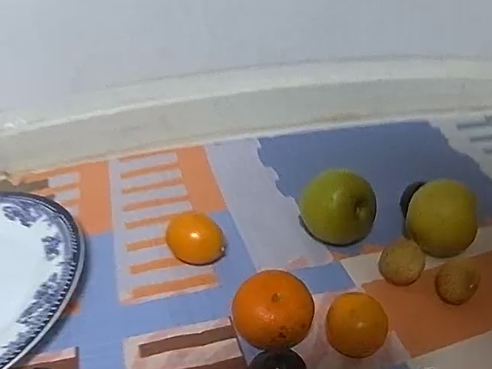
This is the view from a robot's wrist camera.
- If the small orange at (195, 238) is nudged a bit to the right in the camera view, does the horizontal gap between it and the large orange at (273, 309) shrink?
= yes
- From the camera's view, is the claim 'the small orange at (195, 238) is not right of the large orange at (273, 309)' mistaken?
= no
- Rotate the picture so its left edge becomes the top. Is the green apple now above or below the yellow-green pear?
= above
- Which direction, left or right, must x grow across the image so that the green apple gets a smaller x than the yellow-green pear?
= right
